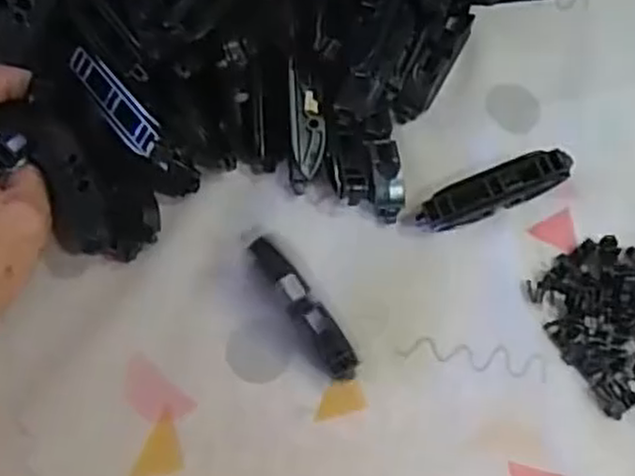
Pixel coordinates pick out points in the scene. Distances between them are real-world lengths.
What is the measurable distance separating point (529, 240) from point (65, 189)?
231mm

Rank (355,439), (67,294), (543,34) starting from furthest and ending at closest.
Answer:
(543,34), (67,294), (355,439)

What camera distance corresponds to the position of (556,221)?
1.247 ft

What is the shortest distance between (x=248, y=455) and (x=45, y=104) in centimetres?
20.2

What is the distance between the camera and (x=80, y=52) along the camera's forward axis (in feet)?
1.25

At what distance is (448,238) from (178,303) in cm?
14.0

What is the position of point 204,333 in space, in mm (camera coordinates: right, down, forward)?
(-56, 47, 368)

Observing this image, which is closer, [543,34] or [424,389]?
[424,389]

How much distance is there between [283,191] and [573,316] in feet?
0.52

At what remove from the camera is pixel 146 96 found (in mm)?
366

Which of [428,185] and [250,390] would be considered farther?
[428,185]

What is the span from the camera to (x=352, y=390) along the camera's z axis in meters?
0.35

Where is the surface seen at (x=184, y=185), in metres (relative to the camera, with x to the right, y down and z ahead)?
(-0.068, -0.027, 0.384)

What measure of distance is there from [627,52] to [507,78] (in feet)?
0.24

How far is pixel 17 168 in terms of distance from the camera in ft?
1.24

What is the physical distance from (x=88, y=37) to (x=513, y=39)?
23.4 cm

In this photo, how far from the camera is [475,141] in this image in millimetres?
401

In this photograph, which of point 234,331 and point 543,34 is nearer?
point 234,331

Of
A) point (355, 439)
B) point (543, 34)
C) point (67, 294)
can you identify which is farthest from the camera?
point (543, 34)

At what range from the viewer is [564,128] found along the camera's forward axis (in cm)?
40.3

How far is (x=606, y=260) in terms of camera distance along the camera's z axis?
14.42 inches

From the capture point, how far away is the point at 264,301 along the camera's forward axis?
36.4cm

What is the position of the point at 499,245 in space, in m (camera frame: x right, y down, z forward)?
(0.091, 0.004, 0.369)
